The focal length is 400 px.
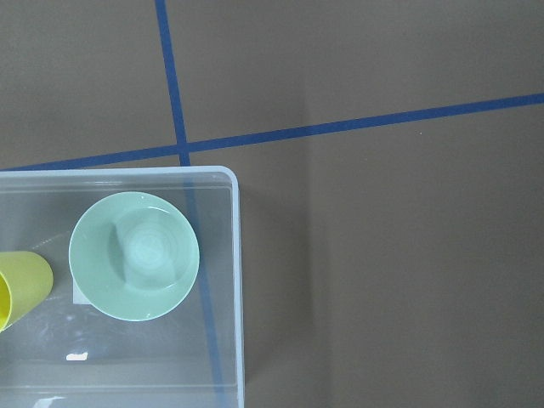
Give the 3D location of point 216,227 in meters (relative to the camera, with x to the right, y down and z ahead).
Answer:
(-0.057, 0.021, 0.403)

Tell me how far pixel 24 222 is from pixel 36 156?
6.8cm

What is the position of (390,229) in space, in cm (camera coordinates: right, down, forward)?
(12.0, 2.4, 40.2)

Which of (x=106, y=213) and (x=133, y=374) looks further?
(x=133, y=374)

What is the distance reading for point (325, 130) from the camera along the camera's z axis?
398 millimetres

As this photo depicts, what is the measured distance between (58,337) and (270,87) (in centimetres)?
33.9

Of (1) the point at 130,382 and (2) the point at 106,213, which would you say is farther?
(1) the point at 130,382

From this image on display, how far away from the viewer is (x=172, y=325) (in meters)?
0.409

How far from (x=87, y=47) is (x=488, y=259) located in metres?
0.458

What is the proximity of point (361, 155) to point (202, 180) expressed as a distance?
6.37 inches

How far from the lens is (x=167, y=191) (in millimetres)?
402

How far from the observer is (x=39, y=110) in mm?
399

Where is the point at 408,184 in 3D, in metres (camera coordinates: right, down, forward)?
(0.137, -0.023, 0.399)

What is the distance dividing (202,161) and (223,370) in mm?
217

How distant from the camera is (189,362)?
412 mm

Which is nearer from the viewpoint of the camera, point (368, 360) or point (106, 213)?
point (106, 213)

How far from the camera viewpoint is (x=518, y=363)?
408 millimetres

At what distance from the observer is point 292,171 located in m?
0.400

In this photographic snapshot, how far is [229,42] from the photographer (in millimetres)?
393

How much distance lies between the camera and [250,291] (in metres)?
0.408

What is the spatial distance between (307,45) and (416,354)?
0.334m
